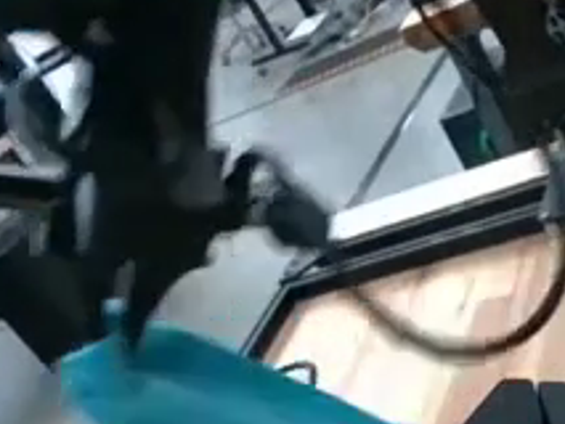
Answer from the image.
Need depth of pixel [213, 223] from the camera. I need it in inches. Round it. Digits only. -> 15
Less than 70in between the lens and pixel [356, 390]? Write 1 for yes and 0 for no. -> 1
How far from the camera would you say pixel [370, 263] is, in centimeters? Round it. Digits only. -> 88
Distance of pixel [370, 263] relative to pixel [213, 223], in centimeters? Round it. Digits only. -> 51
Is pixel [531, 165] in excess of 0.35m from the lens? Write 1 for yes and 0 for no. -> 1
